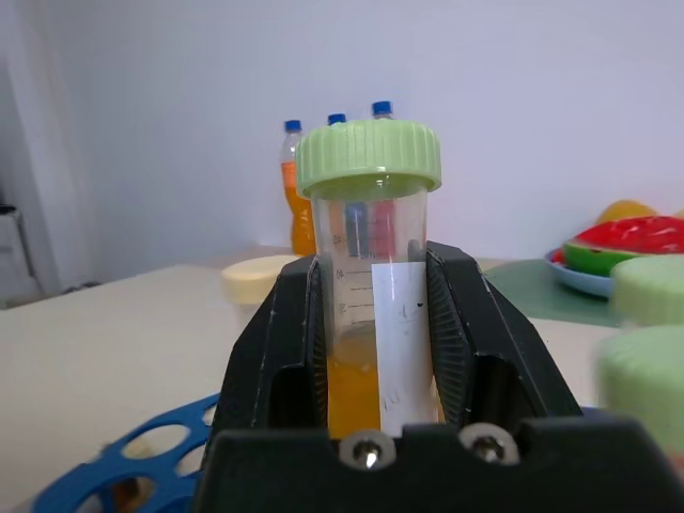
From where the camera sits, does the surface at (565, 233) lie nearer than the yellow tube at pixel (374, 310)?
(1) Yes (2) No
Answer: (2)
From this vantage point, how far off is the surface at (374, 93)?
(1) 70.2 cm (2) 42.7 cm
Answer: (1)
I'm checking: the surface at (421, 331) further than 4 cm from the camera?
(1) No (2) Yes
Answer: (2)
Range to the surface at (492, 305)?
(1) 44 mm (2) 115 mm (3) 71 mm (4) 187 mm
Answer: (3)
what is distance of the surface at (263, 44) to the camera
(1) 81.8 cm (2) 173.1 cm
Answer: (1)
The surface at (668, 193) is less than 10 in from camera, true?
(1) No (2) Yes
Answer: (1)
